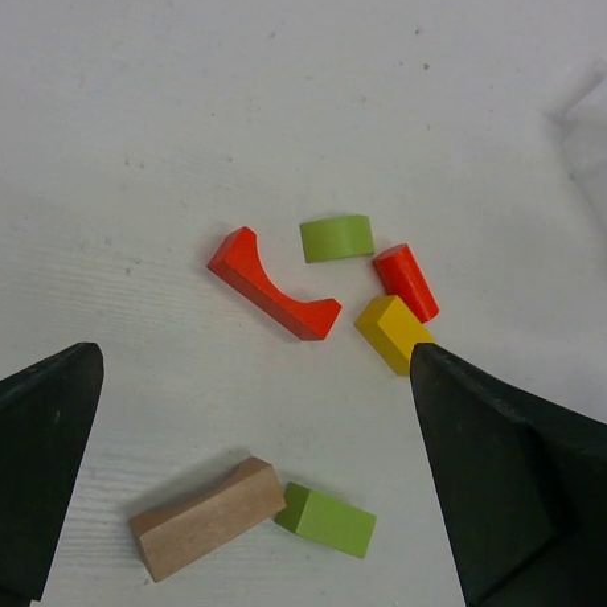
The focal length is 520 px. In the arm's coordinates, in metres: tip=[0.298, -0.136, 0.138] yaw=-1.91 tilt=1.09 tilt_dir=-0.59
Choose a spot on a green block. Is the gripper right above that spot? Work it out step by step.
Green block: at (314, 515)
Where the gripper would land: (144, 385)
Gap right in the picture ≈ 0.093 m
Gap up in the picture ≈ -0.070 m
Picture right, in the arm's axes = (cos(yaw), sin(yaw)) = (cos(-1.91), sin(-1.91)) = (-0.333, -0.943)
Picture up, in the arm's axes = (-sin(yaw), cos(yaw)) = (0.943, -0.333)
Move = gap right × picture right + gap up × picture up = 0.093 × (-0.333, -0.943) + (-0.070) × (0.943, -0.333) = (-0.097, -0.064) m
Target = tip + move = (0.298, -0.136) + (-0.097, -0.064) = (0.201, -0.200) m
Distance to move = √((-0.097)² + (-0.064)²) = 0.116 m
Lined up (within 0.02 m)? 0.116 ≥ 0.02, so no
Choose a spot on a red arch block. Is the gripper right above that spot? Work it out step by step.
Red arch block: at (237, 263)
Where the gripper would land: (144, 385)
Gap right in the picture ≈ 0.039 m
Gap up in the picture ≈ 0.064 m
Picture right, in the arm's axes = (cos(yaw), sin(yaw)) = (cos(-1.91), sin(-1.91)) = (-0.333, -0.943)
Picture up, in the arm's axes = (-sin(yaw), cos(yaw)) = (0.943, -0.333)
Move = gap right × picture right + gap up × picture up = 0.039 × (-0.333, -0.943) + 0.064 × (0.943, -0.333) = (0.047, -0.058) m
Target = tip + move = (0.298, -0.136) + (0.047, -0.058) = (0.345, -0.194) m
Distance to move = √(0.047² + (-0.058)²) = 0.075 m
Lined up (within 0.02 m)? 0.075 ≥ 0.02, so no
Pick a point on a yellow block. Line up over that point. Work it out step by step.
Yellow block: at (386, 323)
Where the gripper would land: (144, 385)
Gap right in the picture ≈ 0.139 m
Gap up in the picture ≈ 0.038 m
Picture right, in the arm's axes = (cos(yaw), sin(yaw)) = (cos(-1.91), sin(-1.91)) = (-0.333, -0.943)
Picture up, in the arm's axes = (-sin(yaw), cos(yaw)) = (0.943, -0.333)
Move = gap right × picture right + gap up × picture up = 0.139 × (-0.333, -0.943) + 0.038 × (0.943, -0.333) = (-0.010, -0.144) m
Target = tip + move = (0.298, -0.136) + (-0.010, -0.144) = (0.288, -0.280) m
Distance to move = √((-0.010)² + (-0.144)²) = 0.144 m
Already lined up (within 0.02 m)? 0.144 ≥ 0.02, so no
